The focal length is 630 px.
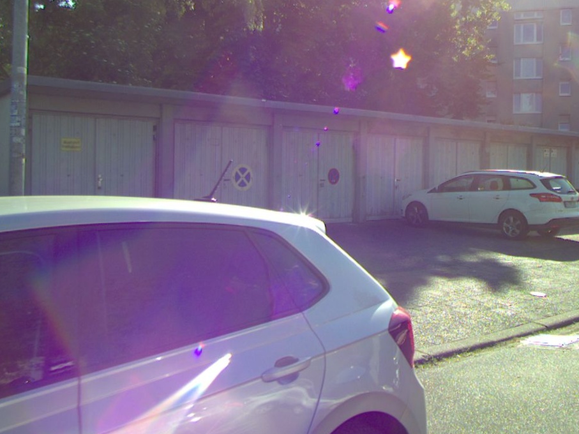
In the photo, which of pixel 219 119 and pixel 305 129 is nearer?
pixel 219 119

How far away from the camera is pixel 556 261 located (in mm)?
10668

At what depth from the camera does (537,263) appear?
34.1 ft

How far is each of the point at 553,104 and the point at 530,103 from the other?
5.89 m

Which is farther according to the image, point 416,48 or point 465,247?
point 416,48

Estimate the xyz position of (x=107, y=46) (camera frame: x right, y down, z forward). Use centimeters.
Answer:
(-476, -431, 1633)

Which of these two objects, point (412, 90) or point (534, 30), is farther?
point (534, 30)

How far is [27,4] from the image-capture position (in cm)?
592

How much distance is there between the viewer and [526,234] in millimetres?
14037

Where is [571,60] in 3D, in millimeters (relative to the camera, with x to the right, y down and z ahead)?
(21630, -11615, 47905)

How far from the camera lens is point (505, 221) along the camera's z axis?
14.1m

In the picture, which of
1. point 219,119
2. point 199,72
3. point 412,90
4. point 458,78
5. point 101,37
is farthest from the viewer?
point 458,78

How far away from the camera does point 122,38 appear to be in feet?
64.1

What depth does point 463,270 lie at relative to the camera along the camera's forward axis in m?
9.43

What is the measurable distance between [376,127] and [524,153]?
7.49 m

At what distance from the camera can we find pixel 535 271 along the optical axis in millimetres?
9673

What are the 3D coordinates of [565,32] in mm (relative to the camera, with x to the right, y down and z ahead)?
(21286, -13712, 47892)

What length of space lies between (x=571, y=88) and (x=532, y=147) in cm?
3060

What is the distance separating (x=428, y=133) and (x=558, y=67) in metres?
35.6

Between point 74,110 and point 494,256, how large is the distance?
7.95 meters

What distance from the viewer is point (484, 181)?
1462 centimetres

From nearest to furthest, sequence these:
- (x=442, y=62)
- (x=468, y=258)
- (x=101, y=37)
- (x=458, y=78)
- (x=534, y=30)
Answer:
(x=468, y=258)
(x=101, y=37)
(x=442, y=62)
(x=458, y=78)
(x=534, y=30)

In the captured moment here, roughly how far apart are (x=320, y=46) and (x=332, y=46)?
63 cm
